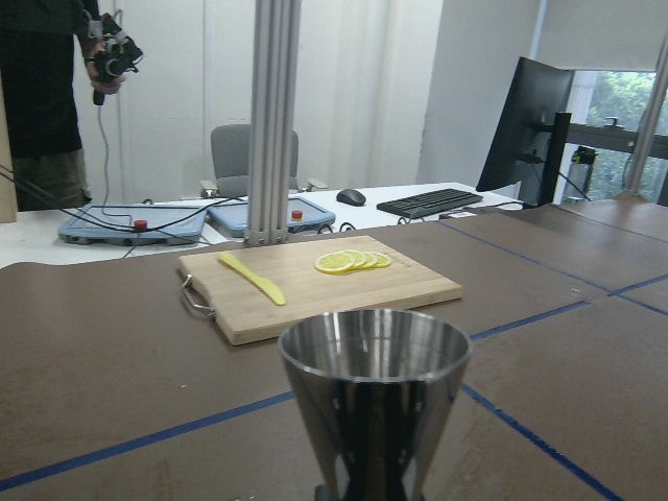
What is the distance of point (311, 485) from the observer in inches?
13.98

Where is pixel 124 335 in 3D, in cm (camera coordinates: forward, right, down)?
(52.3, -22.6, 8.9)

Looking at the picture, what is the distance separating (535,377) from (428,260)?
350 mm

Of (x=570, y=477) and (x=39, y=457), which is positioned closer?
(x=39, y=457)

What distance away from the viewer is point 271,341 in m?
0.536

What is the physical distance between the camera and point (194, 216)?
1153 mm

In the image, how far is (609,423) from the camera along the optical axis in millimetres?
453

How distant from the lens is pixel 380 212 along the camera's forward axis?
1384 millimetres

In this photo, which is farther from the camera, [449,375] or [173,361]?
[173,361]

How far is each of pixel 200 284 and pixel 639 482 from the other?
1.618ft

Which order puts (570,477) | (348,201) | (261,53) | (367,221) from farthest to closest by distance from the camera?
1. (348,201)
2. (367,221)
3. (261,53)
4. (570,477)

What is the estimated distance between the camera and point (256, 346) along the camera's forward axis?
52.4 cm

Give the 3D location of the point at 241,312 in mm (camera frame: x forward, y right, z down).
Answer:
(555, -106, 68)

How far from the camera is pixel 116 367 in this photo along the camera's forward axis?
469 mm

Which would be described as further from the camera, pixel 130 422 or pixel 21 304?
pixel 21 304

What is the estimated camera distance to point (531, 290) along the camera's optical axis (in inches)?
29.48

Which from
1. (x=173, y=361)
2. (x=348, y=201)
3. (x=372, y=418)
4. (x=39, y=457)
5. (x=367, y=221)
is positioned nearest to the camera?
(x=372, y=418)

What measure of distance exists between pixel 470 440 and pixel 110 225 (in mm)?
928

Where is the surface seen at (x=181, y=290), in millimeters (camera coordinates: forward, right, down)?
(629, -199, 48)

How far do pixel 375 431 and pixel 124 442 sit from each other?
263 millimetres

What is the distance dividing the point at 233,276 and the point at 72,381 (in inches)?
9.68

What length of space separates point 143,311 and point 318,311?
8.08 inches

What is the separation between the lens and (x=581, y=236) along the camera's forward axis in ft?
3.538
